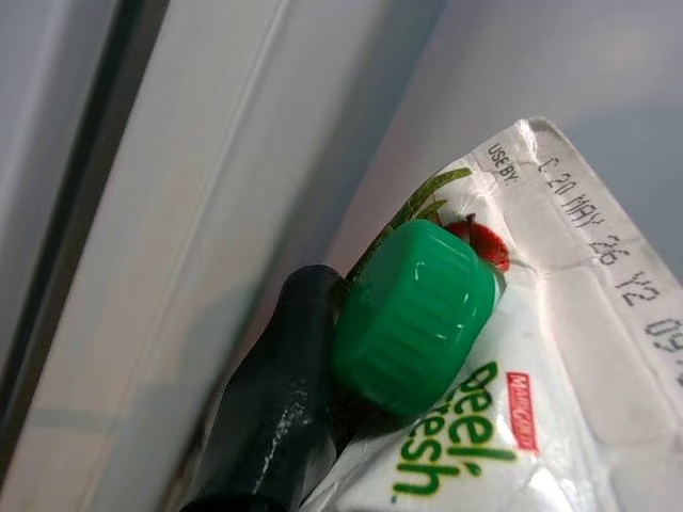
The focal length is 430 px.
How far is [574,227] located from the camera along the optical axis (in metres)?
0.070

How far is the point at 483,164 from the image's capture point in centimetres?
8.4

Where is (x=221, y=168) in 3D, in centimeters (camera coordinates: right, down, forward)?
(-2.7, -1.9, 9.5)

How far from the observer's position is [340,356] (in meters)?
0.064

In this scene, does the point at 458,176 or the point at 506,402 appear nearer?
the point at 506,402

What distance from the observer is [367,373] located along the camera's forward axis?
0.200 feet

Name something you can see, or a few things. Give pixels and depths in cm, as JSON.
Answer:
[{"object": "juice carton", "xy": [533, 351], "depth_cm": 5.9}]

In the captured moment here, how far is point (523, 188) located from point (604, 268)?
0.065 ft

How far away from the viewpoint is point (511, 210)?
0.075 m

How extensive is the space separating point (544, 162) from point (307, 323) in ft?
0.168

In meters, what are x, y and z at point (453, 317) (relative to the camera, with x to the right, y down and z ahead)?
(0.016, 0.009, 0.060)

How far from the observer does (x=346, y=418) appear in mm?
66

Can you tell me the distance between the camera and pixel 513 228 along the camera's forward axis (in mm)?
74

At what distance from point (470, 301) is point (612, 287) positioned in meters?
0.022

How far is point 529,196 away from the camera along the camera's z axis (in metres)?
0.075

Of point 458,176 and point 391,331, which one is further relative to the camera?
point 458,176
